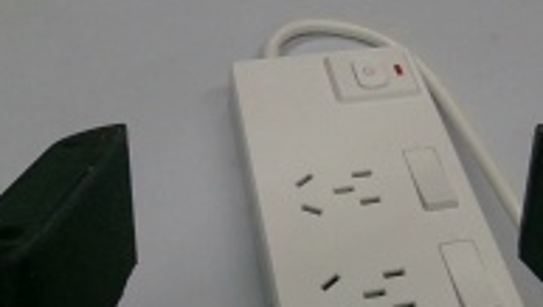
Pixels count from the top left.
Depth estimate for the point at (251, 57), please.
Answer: The point at (251, 57) sits about 31.7 centimeters away.
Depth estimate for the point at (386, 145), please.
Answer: The point at (386, 145) sits about 25.2 centimeters away.
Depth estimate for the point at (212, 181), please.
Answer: The point at (212, 181) sits about 27.0 centimeters away.
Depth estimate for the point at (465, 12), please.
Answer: The point at (465, 12) sits about 34.0 centimeters away.
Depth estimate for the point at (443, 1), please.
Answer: The point at (443, 1) sits about 34.5 centimeters away.
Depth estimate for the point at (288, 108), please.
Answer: The point at (288, 108) sits about 26.4 centimeters away.
